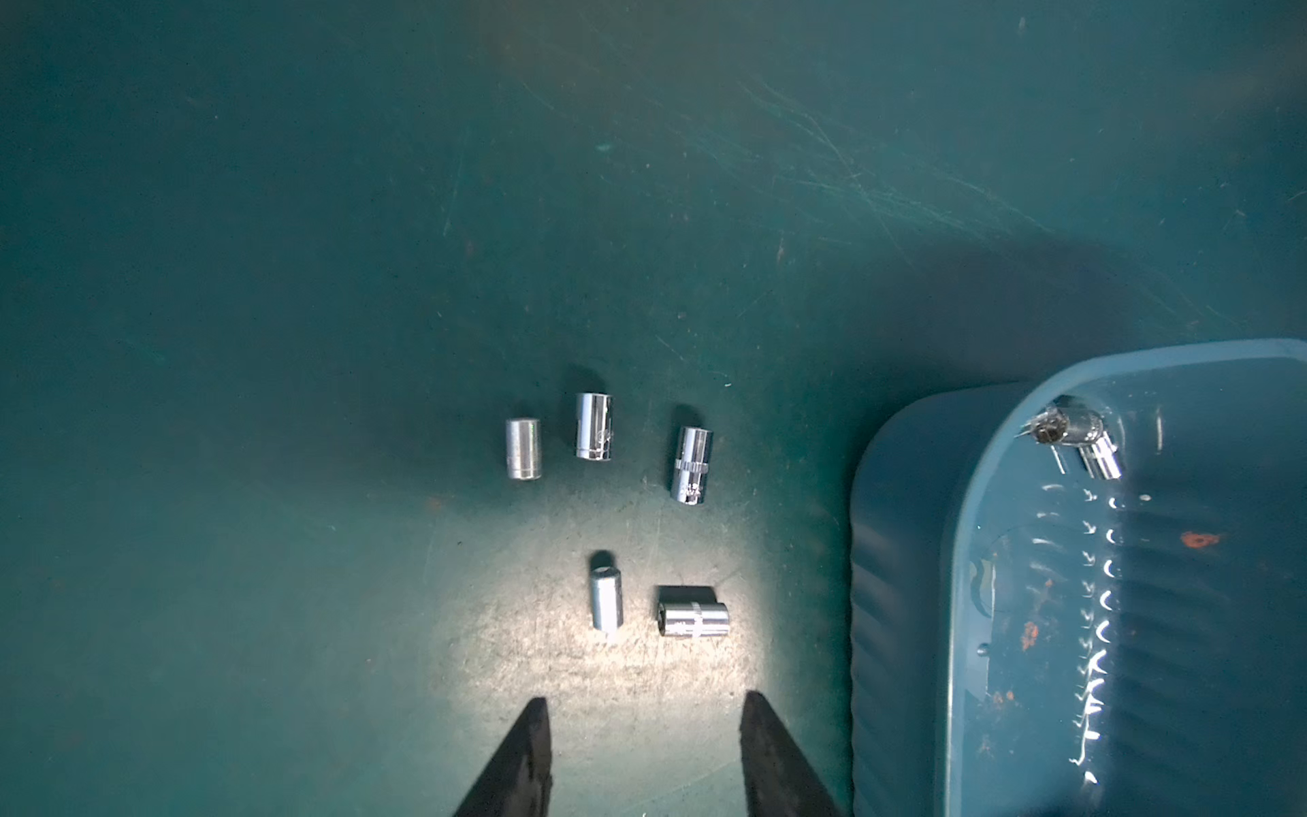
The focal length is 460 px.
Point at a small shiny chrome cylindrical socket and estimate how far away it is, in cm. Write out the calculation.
Location: (592, 404)
Endpoints: (593, 460), (595, 393)
Size in the image = √((595 − 593)² + (460 − 393)²) = 67 px
Physical size ≈ 2.1 cm
Distance from the camera = focal length × physical size / size in the image = 460 × 2.1 / 67 = 14.4 cm
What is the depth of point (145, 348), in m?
0.132
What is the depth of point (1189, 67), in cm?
19.4
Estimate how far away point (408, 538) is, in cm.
15.3
